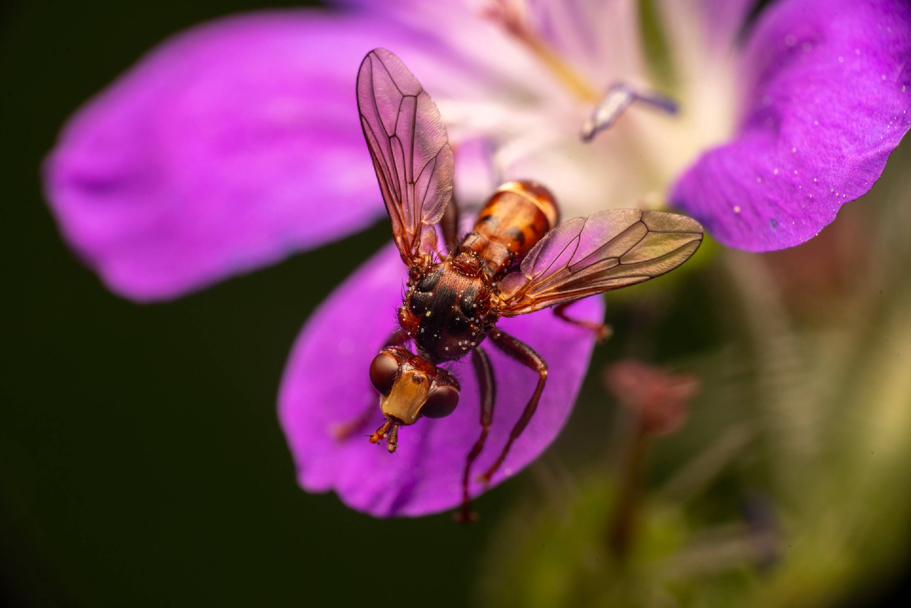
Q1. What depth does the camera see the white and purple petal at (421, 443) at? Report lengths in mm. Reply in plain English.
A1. Estimated at 43 millimeters.

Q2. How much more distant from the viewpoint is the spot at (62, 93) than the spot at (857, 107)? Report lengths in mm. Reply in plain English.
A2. Roughly 21 millimeters.

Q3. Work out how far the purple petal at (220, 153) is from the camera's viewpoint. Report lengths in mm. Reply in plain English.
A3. Estimated at 51 millimeters.

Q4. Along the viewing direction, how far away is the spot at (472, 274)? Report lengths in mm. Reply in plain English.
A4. 41 millimeters.

